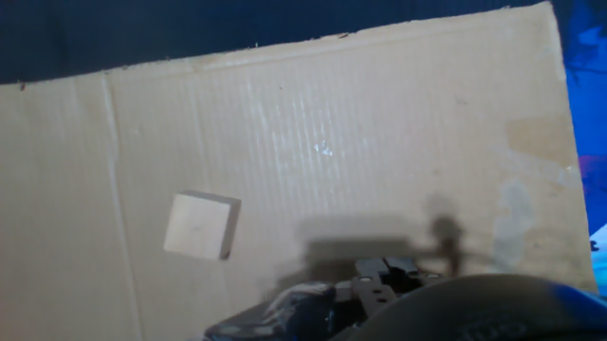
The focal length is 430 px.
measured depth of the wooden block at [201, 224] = 0.379 m
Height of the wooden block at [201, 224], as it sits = 0.041 m
